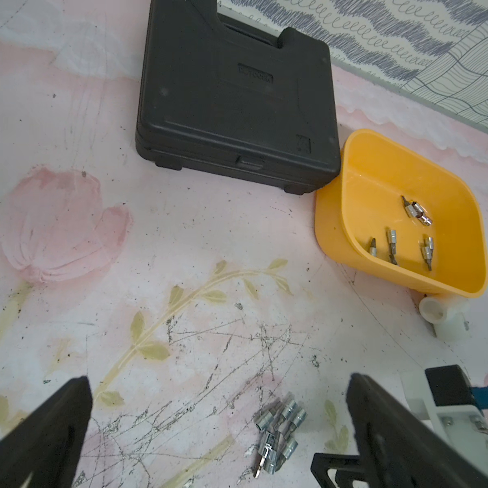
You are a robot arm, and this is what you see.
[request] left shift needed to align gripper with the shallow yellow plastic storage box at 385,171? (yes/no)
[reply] no
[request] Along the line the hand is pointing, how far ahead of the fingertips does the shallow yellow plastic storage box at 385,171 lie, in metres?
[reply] The shallow yellow plastic storage box at 385,171 is 0.332 m ahead.
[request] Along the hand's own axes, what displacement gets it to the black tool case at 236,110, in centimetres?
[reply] Using the gripper's own axes, the move from the fingertips to the black tool case at 236,110 is 1.8 cm to the right, 7.0 cm up and 24.2 cm forward.
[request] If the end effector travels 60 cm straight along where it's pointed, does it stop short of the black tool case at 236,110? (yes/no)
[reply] no
